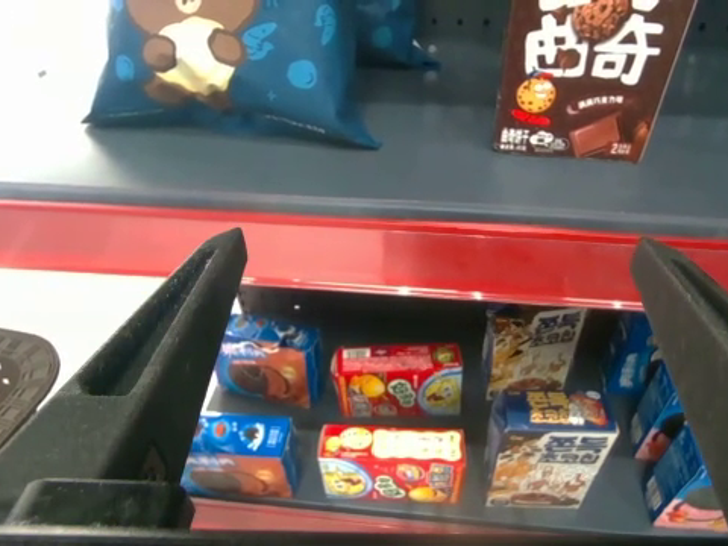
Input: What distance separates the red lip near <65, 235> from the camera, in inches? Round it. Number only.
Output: 12
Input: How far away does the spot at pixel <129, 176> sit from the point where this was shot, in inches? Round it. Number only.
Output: 12
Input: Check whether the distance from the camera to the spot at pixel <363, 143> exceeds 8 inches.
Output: Yep
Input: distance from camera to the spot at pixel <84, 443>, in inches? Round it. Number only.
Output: 3
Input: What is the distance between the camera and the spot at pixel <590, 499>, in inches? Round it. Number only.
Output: 21
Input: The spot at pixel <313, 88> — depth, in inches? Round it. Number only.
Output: 11
